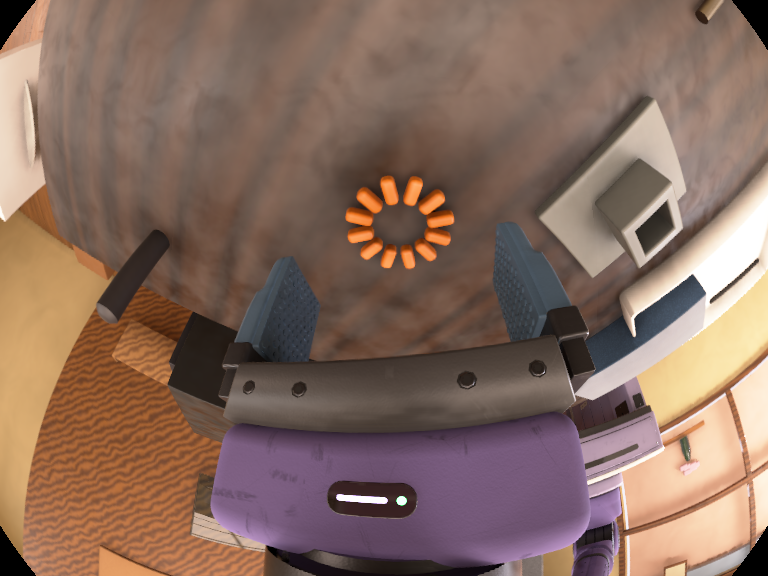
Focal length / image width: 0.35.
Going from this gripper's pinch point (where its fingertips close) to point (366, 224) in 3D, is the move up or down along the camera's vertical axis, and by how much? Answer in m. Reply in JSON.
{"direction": "up", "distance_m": 0.031}

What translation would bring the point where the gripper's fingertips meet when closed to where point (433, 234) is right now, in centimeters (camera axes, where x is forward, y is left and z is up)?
(4.4, -2.6, 2.6)

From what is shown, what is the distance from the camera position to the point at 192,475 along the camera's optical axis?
768mm

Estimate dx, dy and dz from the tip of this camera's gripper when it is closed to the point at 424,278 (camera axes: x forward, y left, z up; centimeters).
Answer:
(8.6, -2.6, -0.2)

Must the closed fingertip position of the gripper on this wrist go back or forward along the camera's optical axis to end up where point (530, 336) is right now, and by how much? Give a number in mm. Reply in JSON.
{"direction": "back", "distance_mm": 48}

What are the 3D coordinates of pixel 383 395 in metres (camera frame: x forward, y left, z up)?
(0.061, 0.000, -0.026)

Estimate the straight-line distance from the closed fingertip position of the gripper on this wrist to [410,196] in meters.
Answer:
0.051

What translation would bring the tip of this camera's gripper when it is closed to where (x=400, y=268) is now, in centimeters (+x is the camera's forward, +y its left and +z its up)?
(7.9, -0.6, 0.6)

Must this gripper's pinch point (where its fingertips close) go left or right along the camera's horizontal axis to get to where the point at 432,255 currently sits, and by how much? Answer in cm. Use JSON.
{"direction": "right", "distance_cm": 2.7}

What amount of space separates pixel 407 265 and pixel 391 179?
0.216 feet

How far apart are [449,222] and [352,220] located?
6.2cm

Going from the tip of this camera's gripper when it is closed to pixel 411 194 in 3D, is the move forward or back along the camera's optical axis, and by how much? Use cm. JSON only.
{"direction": "forward", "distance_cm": 2.2}

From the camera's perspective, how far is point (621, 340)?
23.9cm

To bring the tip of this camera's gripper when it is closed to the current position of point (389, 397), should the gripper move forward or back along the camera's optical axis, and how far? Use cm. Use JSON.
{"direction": "back", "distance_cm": 7.0}

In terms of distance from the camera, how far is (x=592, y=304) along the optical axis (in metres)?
0.235

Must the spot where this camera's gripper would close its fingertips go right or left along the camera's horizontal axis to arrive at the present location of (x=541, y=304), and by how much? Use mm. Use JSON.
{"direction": "right", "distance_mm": 43}

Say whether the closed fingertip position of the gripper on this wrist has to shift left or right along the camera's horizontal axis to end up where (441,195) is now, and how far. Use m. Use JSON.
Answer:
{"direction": "right", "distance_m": 0.028}

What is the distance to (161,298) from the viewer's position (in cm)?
113.2

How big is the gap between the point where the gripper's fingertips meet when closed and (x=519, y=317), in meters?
0.062
